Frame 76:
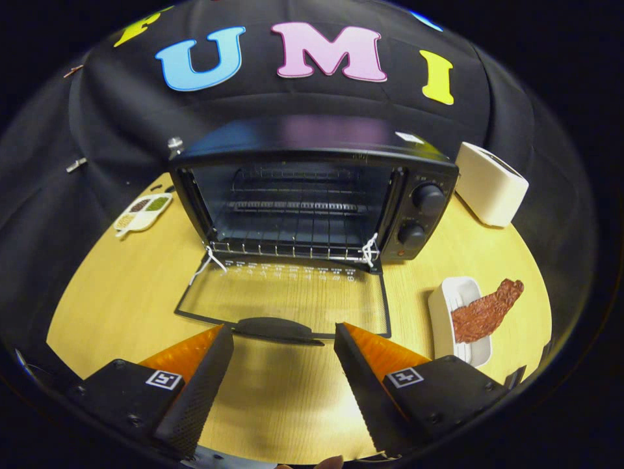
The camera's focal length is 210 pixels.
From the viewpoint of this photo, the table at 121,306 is 0.243 m away.
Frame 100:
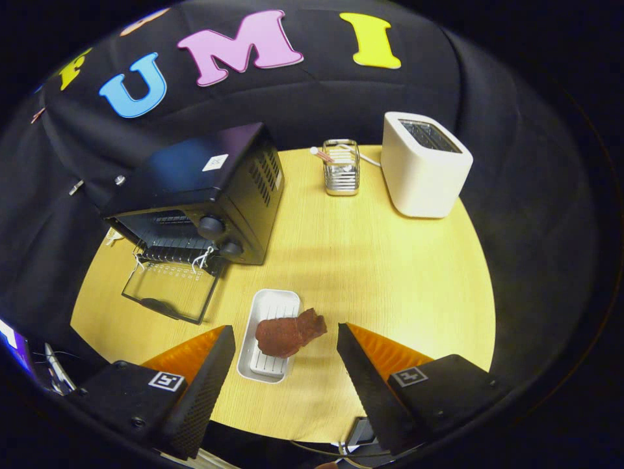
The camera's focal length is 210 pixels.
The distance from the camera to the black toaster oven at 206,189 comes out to 0.228 m.
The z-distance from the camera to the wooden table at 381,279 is 0.311 m.
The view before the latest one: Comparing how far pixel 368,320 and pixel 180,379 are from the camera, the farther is pixel 368,320.
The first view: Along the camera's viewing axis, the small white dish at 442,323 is 0.207 m out.
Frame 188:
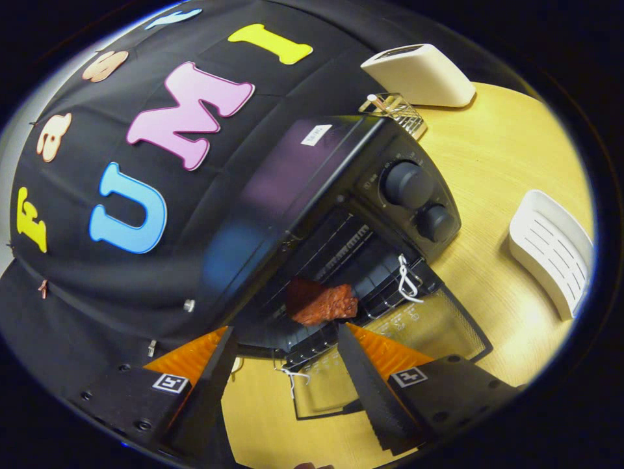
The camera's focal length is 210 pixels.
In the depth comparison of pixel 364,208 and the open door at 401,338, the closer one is pixel 364,208.
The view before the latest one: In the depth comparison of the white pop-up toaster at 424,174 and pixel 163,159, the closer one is the white pop-up toaster at 424,174.
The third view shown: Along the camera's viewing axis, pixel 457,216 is 0.191 m out.
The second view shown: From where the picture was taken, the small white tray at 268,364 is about 0.252 m away.
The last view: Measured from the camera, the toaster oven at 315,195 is 0.137 m away.
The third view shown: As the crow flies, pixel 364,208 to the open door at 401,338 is 0.199 m.
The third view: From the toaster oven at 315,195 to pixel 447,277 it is 0.202 m.
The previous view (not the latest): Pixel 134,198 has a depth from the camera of 0.259 m.
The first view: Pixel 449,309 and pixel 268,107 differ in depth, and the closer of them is pixel 449,309.
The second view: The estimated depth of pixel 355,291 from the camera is 0.307 m.
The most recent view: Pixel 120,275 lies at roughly 0.603 m from the camera.
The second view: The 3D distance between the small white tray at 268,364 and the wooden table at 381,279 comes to 0.224 m.
